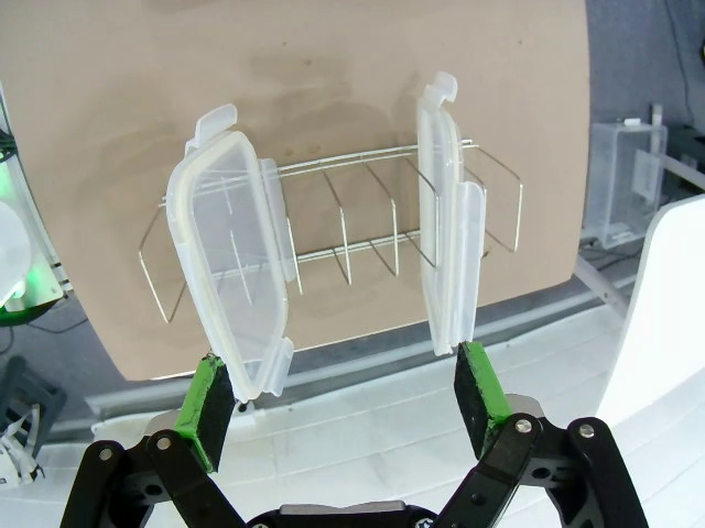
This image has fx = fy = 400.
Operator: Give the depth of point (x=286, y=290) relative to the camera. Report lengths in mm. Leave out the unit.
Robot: 410
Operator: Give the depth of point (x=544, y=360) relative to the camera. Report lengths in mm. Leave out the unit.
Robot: 1661
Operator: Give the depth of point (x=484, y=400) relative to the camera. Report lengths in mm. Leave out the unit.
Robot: 99
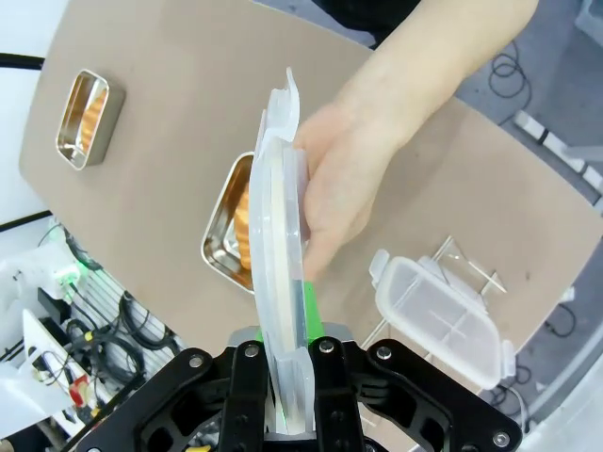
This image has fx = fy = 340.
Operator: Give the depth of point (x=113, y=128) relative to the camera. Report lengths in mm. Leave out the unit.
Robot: 619
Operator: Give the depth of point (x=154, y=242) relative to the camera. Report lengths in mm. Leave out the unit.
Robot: 613
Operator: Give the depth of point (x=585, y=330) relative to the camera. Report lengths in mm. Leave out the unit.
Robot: 1165
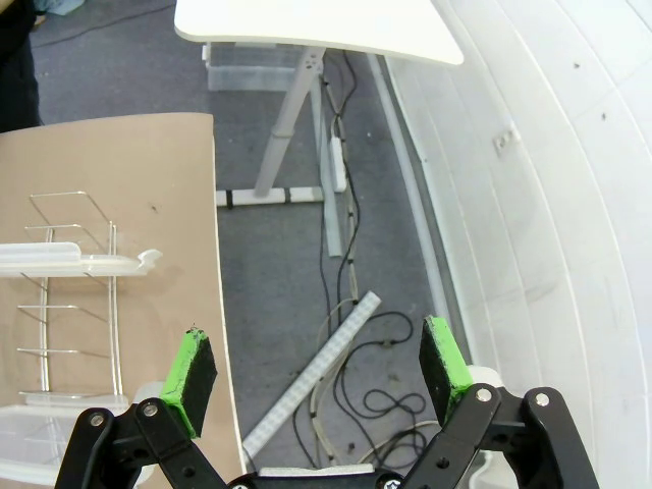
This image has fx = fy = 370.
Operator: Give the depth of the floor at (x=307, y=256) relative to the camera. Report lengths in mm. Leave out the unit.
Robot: 1456
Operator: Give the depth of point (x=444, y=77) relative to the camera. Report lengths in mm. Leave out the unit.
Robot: 1263
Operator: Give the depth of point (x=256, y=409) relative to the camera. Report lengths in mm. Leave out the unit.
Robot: 1207
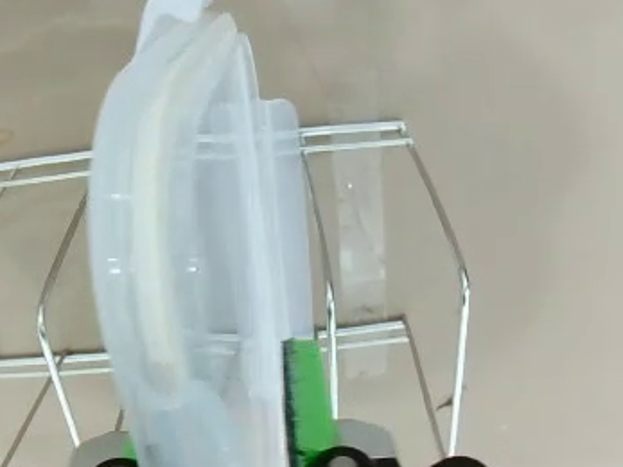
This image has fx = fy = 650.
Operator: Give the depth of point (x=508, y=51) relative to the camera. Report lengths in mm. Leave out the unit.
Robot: 227
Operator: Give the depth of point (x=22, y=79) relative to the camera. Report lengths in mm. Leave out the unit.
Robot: 226
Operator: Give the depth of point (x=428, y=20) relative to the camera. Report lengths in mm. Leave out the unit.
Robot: 222
